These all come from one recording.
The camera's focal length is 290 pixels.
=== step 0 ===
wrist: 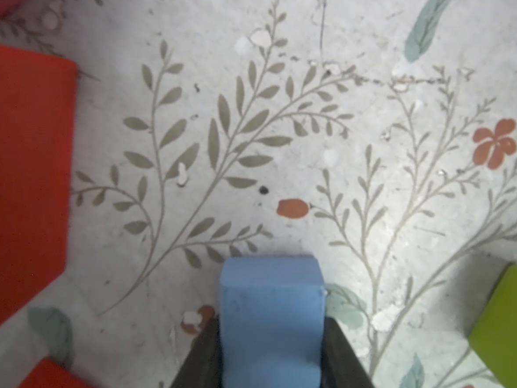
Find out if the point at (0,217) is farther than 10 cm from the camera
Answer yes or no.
no
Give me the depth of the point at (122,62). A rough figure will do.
8 cm
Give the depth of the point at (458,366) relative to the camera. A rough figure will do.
11 cm
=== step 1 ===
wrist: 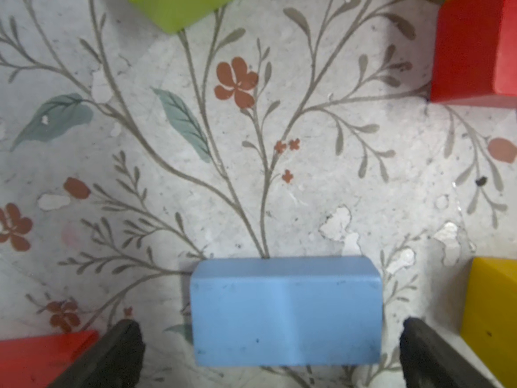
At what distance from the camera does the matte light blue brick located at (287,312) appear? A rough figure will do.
10 cm
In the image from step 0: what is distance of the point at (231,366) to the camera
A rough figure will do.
9 cm
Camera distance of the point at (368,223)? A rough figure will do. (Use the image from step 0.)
9 cm
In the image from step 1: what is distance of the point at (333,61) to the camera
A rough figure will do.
9 cm
